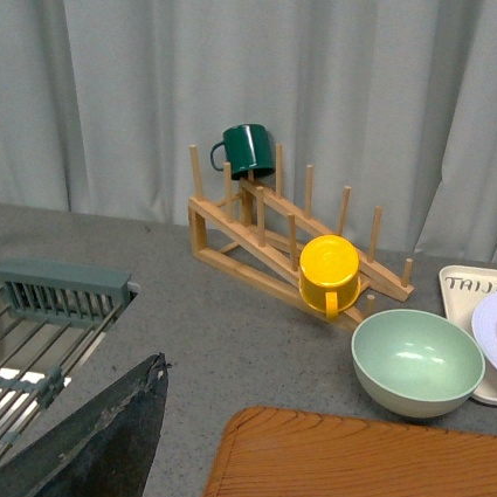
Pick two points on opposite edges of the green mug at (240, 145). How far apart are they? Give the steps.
Real size ≈ 7.1 cm
Opposite edges: (239, 126), (243, 174)
Size in pixels = √((243 - 239)² + (174 - 126)²) = 48 px
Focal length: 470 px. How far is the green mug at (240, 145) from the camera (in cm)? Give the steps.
Depth = focal length · real size / size in pixels = 470 · 7.1 / 48 = 69.5 cm
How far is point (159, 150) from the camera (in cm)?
76.2
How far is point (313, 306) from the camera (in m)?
0.564
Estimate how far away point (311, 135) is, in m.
0.705
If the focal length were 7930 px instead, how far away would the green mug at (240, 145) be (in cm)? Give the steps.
Depth = focal length · real size / size in pixels = 7930 · 7.1 / 48 = 1173.0 cm
